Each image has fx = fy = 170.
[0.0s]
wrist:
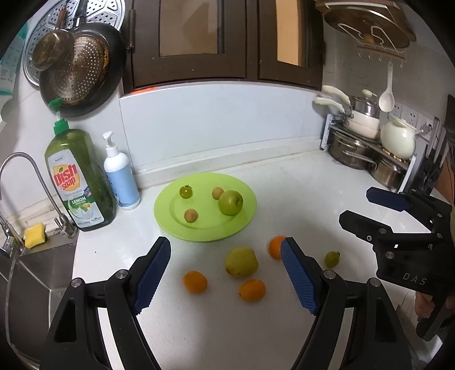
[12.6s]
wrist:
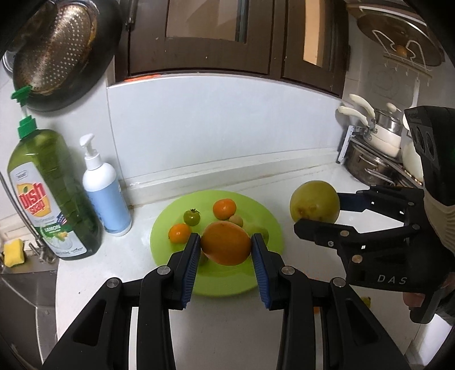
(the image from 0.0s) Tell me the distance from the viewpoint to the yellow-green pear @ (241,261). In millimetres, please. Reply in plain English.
The yellow-green pear @ (241,261) has a depth from the camera of 232 mm.

